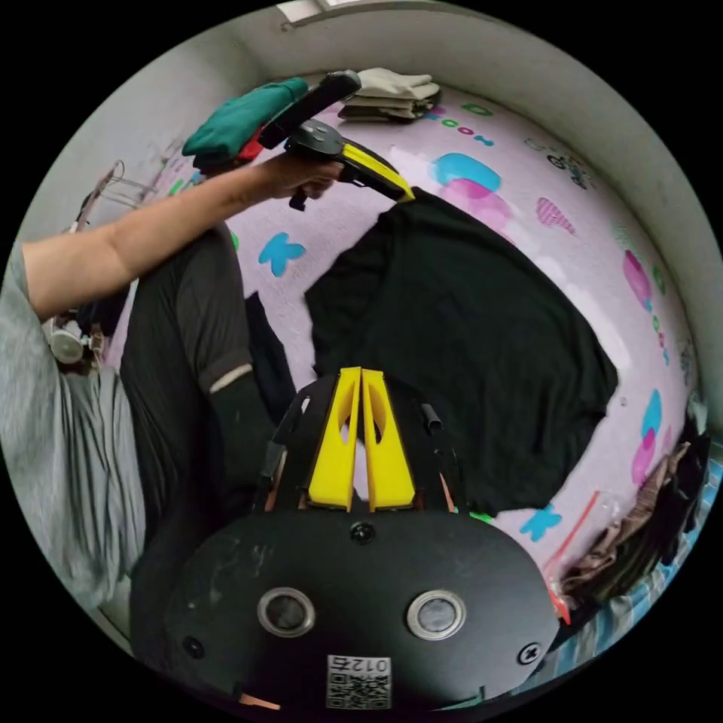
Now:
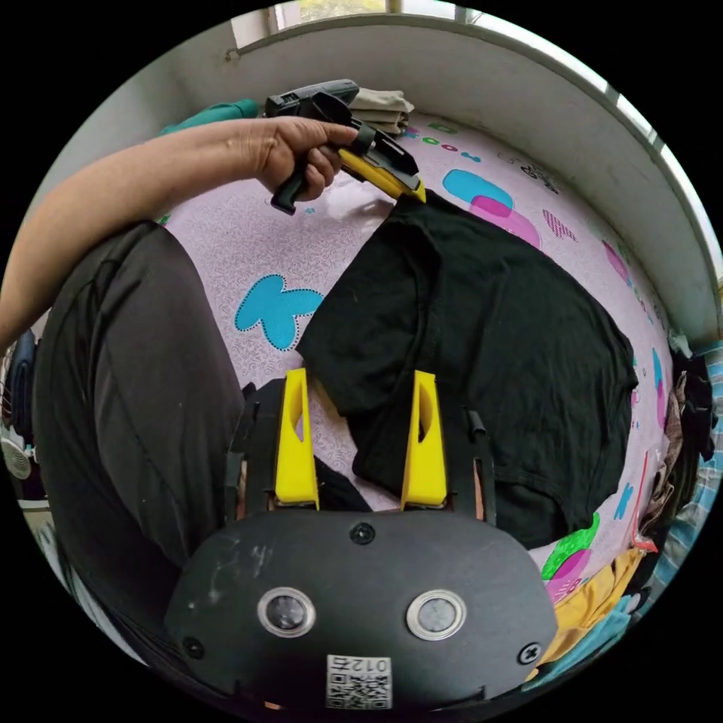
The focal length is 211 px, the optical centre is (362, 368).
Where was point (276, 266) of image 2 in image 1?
[284, 228]
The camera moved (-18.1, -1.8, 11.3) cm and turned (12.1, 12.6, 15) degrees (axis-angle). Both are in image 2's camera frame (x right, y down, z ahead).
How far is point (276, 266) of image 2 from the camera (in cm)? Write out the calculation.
Match in image 1: (284, 228)
Lens distortion: too large to triangulate
Estimated depth ≈ 23.2 cm
